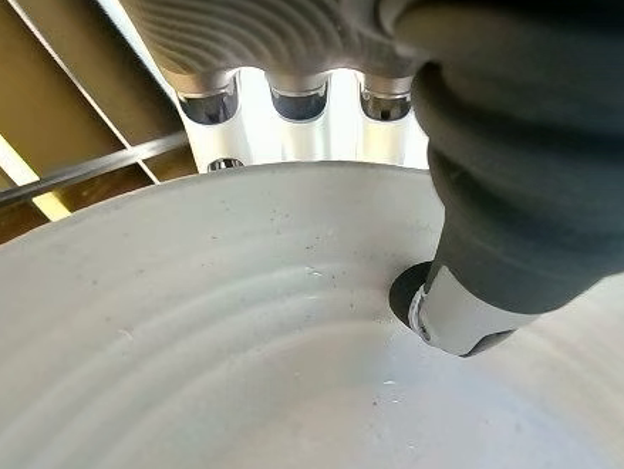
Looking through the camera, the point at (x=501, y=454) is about 12.0 centimeters away.
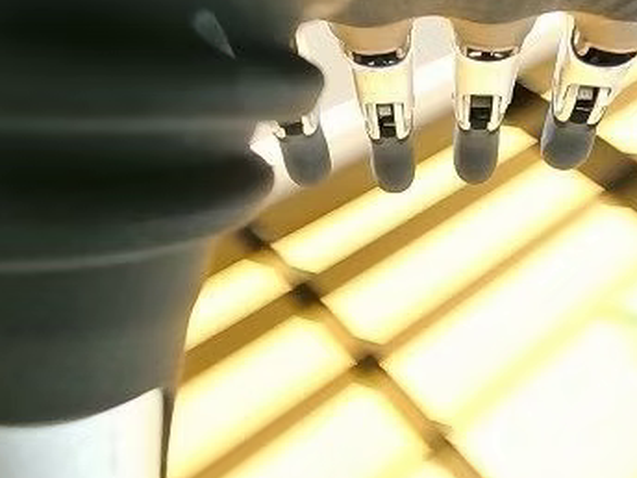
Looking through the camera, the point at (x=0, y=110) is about 5.5 centimeters away.
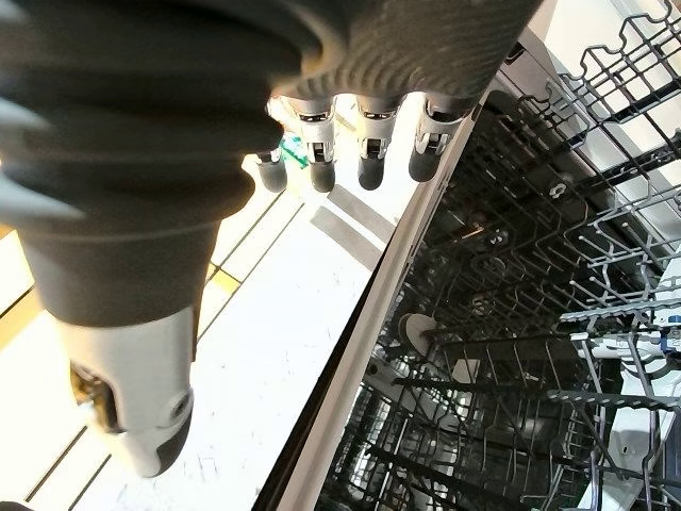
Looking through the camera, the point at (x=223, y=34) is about 4.6 centimeters away.
